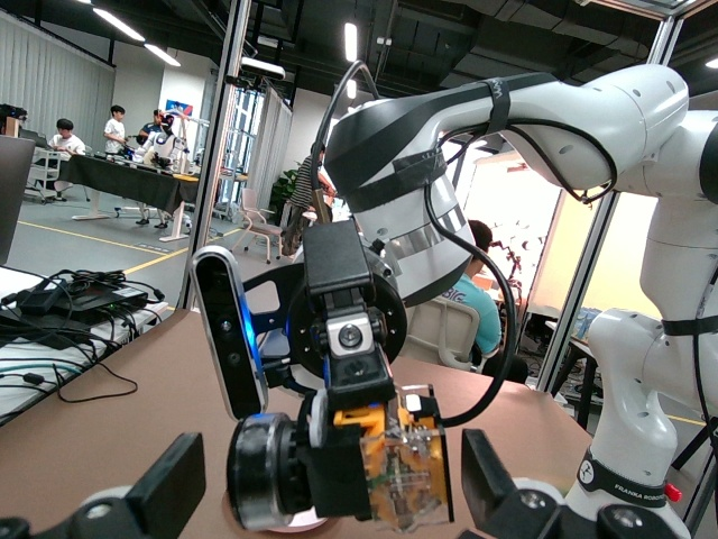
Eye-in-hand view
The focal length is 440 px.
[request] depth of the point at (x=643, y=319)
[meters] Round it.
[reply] ~0.72 m.
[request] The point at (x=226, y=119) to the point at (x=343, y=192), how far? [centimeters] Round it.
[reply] ~104 cm.
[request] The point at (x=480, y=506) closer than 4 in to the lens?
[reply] No.
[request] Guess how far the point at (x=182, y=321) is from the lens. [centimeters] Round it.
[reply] ~130 cm.
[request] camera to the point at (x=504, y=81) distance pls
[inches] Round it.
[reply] ~17 in.
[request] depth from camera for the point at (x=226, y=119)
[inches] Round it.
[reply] ~51 in.
